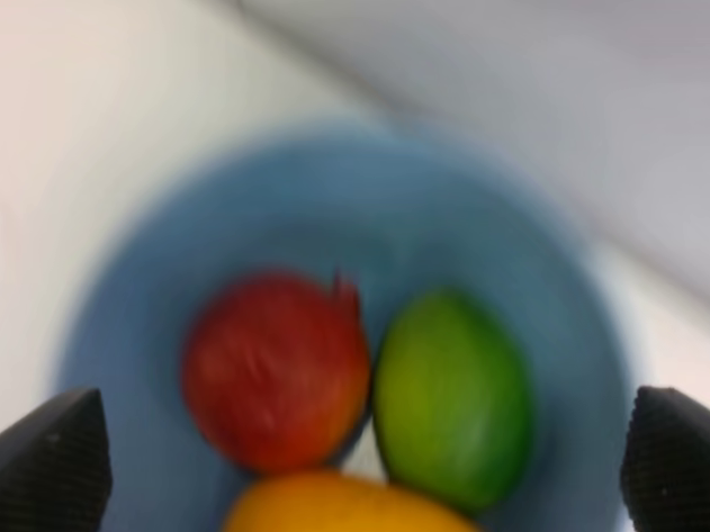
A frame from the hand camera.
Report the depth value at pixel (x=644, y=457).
11.3 cm
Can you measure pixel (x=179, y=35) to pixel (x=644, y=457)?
41.4 cm
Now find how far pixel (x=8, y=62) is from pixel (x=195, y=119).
13.7 cm
